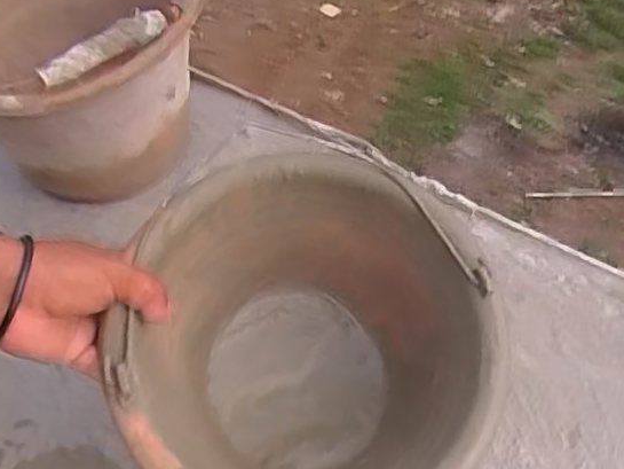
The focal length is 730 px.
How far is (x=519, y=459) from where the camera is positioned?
58.7 centimetres

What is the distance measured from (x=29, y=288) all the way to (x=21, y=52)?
1.567ft

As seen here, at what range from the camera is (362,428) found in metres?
0.567

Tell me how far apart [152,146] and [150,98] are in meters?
0.062

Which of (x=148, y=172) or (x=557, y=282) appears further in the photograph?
(x=148, y=172)

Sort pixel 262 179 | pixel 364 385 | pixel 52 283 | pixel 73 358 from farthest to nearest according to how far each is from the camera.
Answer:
pixel 364 385 → pixel 262 179 → pixel 73 358 → pixel 52 283

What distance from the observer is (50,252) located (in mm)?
411

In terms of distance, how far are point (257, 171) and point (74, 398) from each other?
0.283 metres

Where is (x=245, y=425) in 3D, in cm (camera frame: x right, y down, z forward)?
(-5.3, 15.3, 58.0)

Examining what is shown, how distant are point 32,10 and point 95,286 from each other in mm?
493

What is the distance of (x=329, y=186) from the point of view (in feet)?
1.714

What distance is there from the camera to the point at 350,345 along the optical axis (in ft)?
2.001

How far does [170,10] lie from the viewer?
64.5 centimetres

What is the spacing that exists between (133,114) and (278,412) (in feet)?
1.009

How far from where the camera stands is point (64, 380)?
652 millimetres

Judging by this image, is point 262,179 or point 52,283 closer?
point 52,283

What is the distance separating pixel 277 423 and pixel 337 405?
0.050 metres

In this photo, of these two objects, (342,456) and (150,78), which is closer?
(342,456)

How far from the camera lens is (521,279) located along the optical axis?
0.693 metres

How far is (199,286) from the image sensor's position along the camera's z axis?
55.0cm

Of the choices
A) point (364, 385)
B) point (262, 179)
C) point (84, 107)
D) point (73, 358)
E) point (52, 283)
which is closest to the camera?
point (52, 283)

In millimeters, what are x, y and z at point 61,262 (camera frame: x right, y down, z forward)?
(-142, 16, 413)

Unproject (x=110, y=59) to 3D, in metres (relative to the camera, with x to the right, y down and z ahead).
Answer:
(-0.169, -0.146, 0.613)
